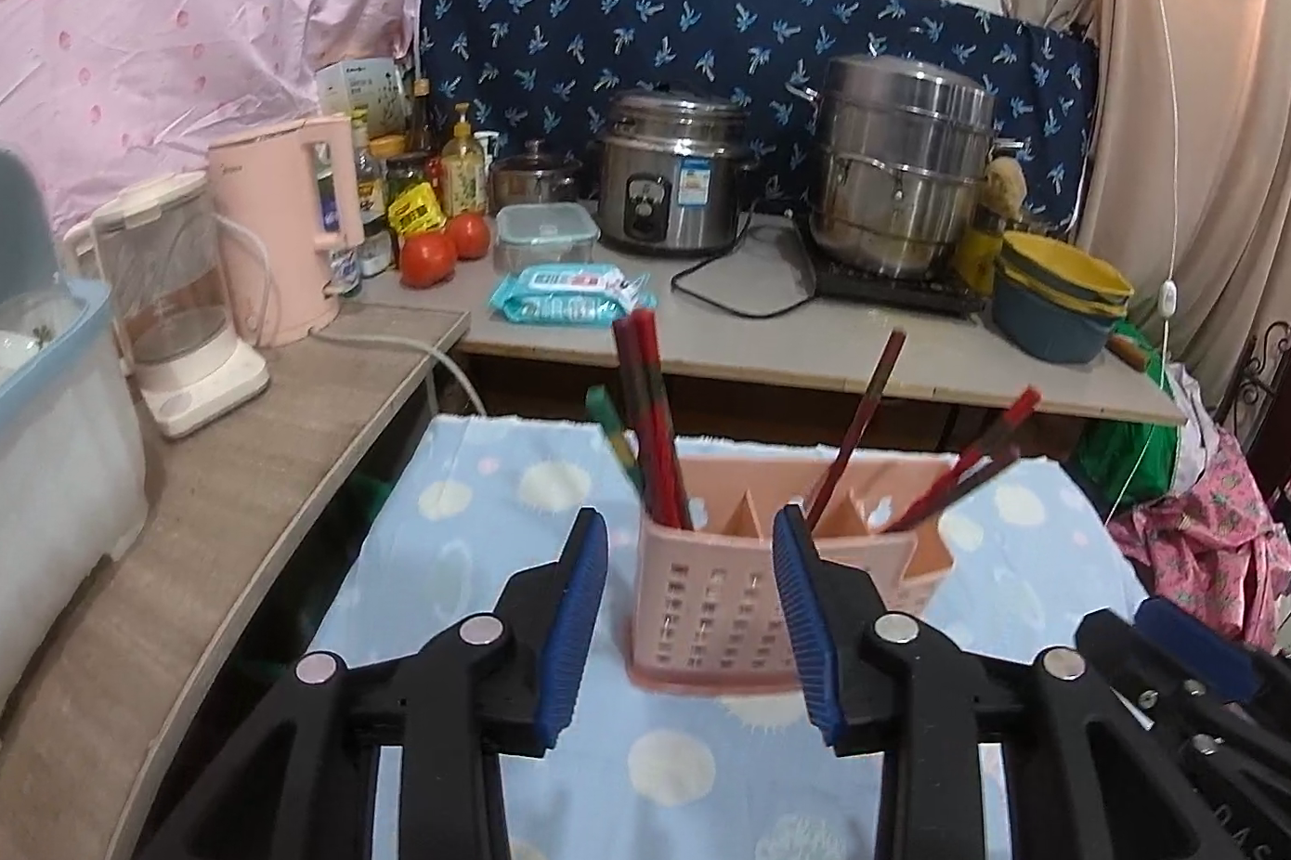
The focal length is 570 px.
[INFO] the blue spotted tablecloth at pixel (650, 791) depth from viewpoint: 25.3 cm
[INFO] the wooden side shelf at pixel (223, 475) depth from viewpoint: 34.8 cm
[INFO] the pink kettle depth from viewpoint: 49.3 cm
[INFO] the pink perforated utensil holder depth from viewpoint: 26.6 cm
[INFO] the back counter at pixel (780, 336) depth from viewpoint: 71.0 cm
[INFO] the steamer pot depth from viewpoint: 72.0 cm
